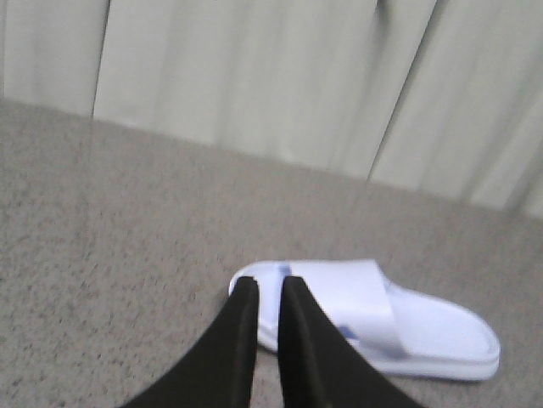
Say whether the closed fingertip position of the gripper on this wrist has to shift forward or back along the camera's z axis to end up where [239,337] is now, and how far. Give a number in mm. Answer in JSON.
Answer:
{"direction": "back", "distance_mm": 35}

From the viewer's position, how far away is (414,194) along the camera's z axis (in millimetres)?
681

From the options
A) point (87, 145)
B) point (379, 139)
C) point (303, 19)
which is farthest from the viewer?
point (379, 139)

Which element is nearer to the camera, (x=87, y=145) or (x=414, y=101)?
(x=87, y=145)

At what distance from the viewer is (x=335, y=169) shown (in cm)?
67.7

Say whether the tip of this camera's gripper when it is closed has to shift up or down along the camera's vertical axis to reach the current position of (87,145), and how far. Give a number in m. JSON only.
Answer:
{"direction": "up", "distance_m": 0.085}

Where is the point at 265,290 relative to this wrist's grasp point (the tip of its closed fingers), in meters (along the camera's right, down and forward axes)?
(-0.005, 0.053, 0.235)

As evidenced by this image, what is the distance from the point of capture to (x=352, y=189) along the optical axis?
63.1 cm

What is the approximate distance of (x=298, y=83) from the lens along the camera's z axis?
1.995ft

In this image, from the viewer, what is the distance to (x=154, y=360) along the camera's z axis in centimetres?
29.3

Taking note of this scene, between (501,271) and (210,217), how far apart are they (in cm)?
37.6

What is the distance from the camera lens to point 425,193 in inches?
27.51

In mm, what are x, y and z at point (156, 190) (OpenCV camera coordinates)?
(-133, 4, 481)

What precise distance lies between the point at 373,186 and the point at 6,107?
53.4cm

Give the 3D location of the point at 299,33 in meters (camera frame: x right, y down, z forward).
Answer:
(0.038, -0.210, 0.576)

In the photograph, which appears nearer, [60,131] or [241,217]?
[241,217]

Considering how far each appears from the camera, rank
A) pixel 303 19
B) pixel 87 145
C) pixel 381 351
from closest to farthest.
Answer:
pixel 381 351 → pixel 87 145 → pixel 303 19

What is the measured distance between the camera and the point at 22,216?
38.4 centimetres

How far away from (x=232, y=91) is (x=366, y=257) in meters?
0.302

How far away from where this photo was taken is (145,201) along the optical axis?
1.500 ft

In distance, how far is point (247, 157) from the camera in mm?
629

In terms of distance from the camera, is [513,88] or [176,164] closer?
[176,164]

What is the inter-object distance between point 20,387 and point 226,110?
443mm

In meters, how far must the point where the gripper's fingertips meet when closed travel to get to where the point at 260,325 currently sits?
0.208

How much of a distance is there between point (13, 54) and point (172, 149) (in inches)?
9.28

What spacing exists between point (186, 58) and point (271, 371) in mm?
426

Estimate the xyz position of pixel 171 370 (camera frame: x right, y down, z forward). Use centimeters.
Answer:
(-1.7, 3.0, 7.0)
